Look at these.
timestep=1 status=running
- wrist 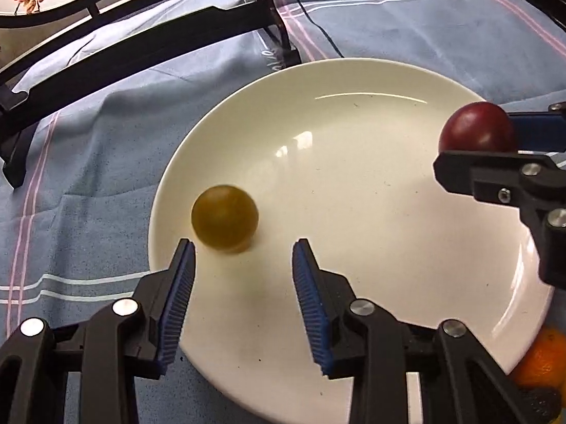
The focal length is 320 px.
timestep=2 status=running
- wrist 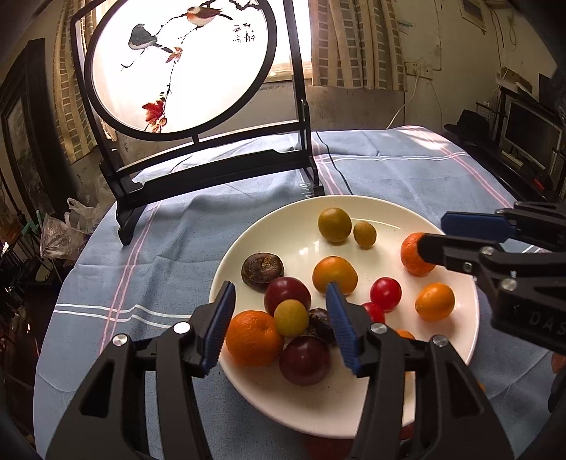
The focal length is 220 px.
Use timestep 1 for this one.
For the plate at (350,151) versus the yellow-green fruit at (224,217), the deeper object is the plate.
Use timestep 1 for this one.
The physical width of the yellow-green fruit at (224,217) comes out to 3.9 cm.
